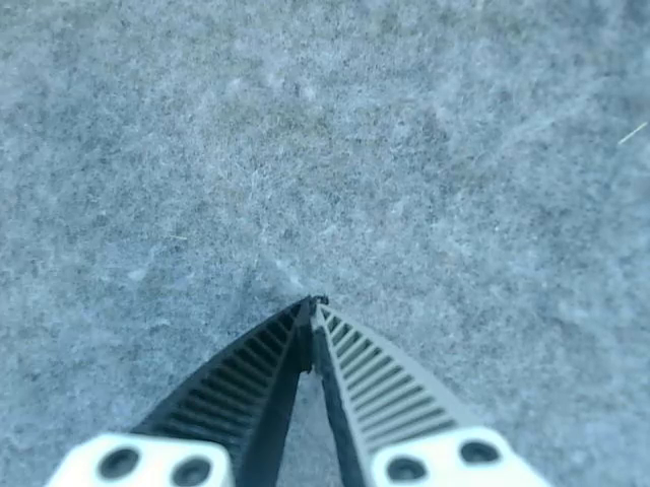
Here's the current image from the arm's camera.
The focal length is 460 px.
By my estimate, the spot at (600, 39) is thirteen centimetres from the camera.
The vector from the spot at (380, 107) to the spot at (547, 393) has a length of nine centimetres.
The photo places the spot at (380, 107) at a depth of fourteen centimetres.
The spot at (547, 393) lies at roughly twelve centimetres from the camera.
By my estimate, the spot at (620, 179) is twelve centimetres from the camera.
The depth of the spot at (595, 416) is twelve centimetres.
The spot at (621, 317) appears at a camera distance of twelve centimetres.
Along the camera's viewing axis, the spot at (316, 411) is thirteen centimetres out.
